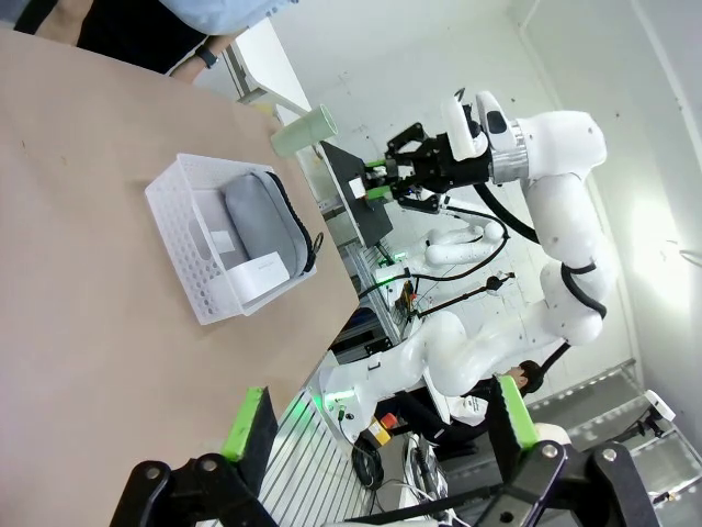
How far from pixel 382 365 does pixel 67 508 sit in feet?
2.650

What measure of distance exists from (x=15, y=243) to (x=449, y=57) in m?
3.562

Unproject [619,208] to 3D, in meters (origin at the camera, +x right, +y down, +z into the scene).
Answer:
(2.198, -0.502, 2.719)

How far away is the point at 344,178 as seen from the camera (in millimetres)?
2127

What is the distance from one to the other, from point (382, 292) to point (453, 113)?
6.250ft

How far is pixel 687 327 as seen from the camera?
2173 mm

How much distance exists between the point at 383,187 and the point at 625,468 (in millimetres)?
500

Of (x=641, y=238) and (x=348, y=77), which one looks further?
(x=348, y=77)

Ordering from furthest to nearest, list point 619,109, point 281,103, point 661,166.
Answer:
point 619,109, point 661,166, point 281,103

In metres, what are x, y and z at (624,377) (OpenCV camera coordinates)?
(2.606, 1.024, 3.061)

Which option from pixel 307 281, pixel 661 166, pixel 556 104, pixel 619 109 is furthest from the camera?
pixel 556 104

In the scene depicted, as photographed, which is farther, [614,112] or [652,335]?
[652,335]

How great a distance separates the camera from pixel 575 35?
2.261 m

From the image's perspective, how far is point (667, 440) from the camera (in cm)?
192.3

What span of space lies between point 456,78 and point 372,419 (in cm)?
304.5

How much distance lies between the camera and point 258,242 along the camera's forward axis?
64.2 centimetres

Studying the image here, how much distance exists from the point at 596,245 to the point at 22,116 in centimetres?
73.2

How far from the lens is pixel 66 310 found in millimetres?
298

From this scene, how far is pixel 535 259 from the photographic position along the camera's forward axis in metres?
3.206

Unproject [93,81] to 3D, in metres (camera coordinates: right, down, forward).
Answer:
(-0.345, -0.252, 0.413)

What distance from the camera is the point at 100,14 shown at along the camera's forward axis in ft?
1.542

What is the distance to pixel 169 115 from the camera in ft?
1.883

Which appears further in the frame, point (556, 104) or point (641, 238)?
point (556, 104)
